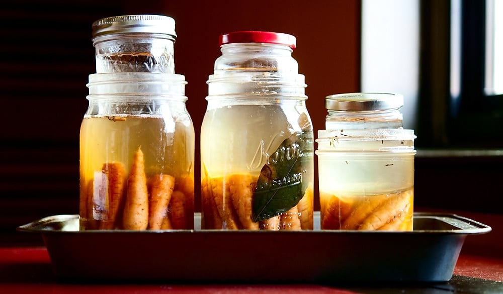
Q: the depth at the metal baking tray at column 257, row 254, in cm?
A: I'd estimate 76.8 centimeters.
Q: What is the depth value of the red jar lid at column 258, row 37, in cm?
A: Around 82.6 centimeters.
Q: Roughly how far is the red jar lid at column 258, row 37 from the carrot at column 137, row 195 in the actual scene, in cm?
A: My estimate is 17.5 centimeters.
